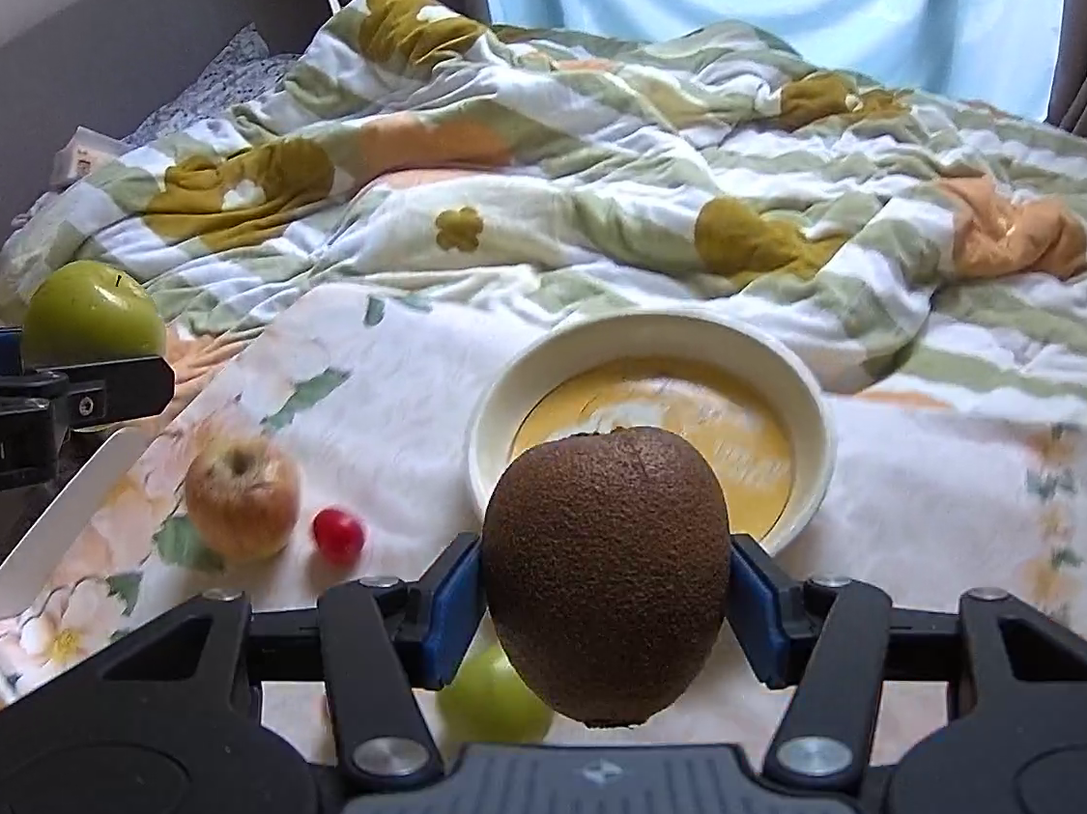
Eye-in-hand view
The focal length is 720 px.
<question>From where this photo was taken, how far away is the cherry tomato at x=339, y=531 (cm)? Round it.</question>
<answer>About 36 centimetres.</answer>
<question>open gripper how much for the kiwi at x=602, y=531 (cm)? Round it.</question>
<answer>It measures about 4 centimetres.</answer>
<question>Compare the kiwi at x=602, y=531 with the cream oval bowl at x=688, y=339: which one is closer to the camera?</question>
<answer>The kiwi, I think.</answer>
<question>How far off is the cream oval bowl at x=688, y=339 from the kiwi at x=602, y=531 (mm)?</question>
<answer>Close to 332 millimetres.</answer>
